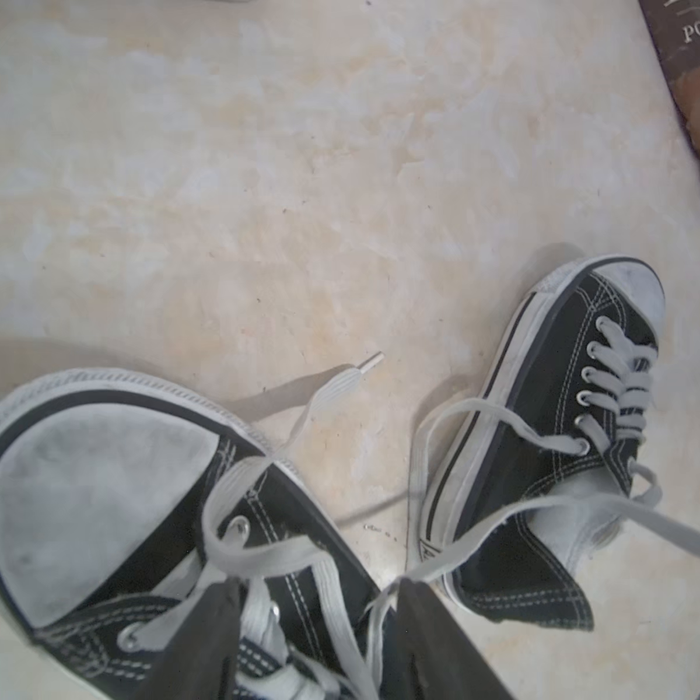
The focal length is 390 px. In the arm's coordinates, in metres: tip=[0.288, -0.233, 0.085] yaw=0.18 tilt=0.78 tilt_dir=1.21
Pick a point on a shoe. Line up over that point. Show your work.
Shoe: at (125, 499)
Spot straight below the gripper: (264, 561)
Offset right in the image ≈ -0.040 m
Offset up in the image ≈ 0.017 m
Image right, in the arm's axes = (cos(yaw), sin(yaw)) = (cos(0.18), sin(0.18)) = (0.984, 0.179)
Image up, in the arm's axes = (-sin(yaw), cos(yaw)) = (-0.179, 0.984)
Move = offset right × image right + offset up × image up = -0.040 × (0.984, 0.179) + 0.017 × (-0.179, 0.984) = (-0.042, 0.010) m
Goal = tip + move = (0.288, -0.233) + (-0.042, 0.010) = (0.246, -0.223) m
Distance to move = √((-0.042)² + 0.010²) = 0.043 m
Lined up before moving (within 0.02 m)? 0.043 ≥ 0.02, so no
